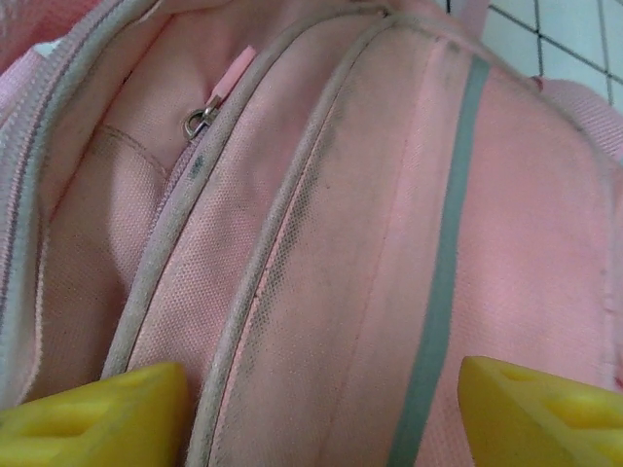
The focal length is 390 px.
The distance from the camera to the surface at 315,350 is 10 cm.
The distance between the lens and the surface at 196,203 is 10 cm.
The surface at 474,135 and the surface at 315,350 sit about 10 cm from each other.
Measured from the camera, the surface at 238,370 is 9 cm away.
